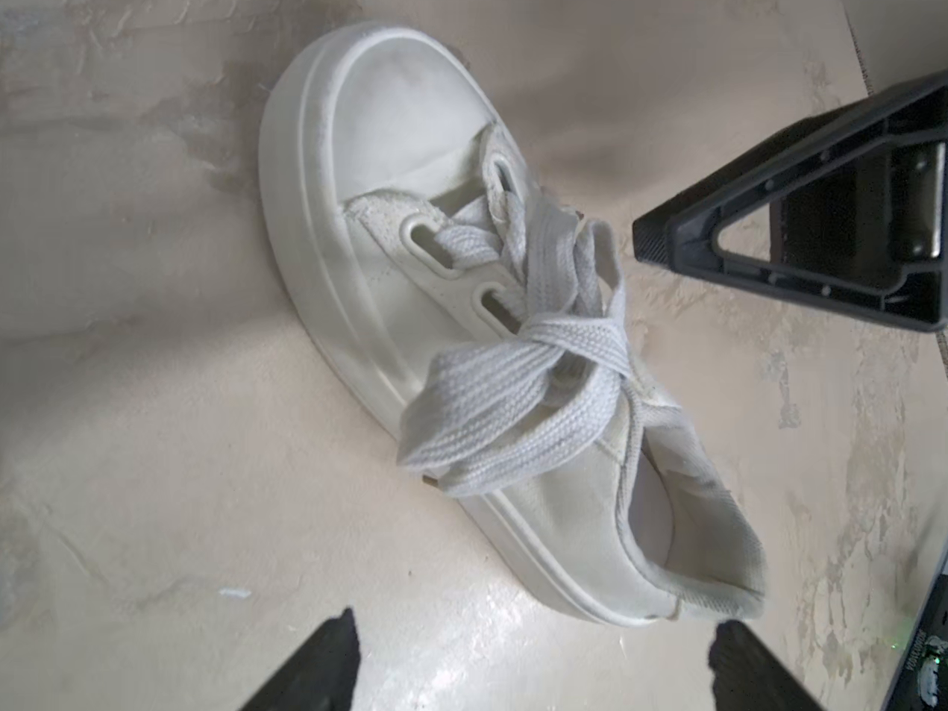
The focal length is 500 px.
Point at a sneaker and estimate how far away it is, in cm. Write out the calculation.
Location: (461, 315)
Endpoints: (298, 56), (696, 613)
Size in the image = √((696 - 298)² + (613 - 56)²) = 685 px
Real size ≈ 22.1 cm
Distance from the camera = focal length × real size / size in the image = 500 × 22.1 / 685 = 16.1 cm
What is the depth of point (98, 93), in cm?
15.9
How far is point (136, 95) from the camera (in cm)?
16.5
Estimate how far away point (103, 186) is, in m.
0.157
